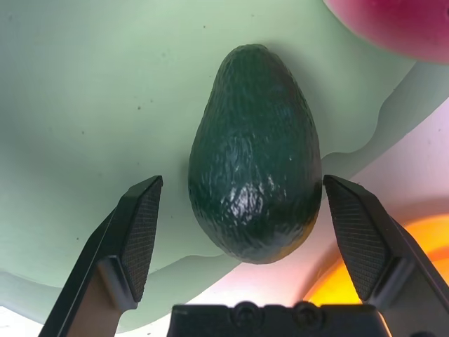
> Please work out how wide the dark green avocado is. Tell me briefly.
0.054 meters wide.
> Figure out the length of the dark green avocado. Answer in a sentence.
I'd put the dark green avocado at 0.092 meters.
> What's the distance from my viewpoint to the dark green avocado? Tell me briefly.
About 0.100 meters.
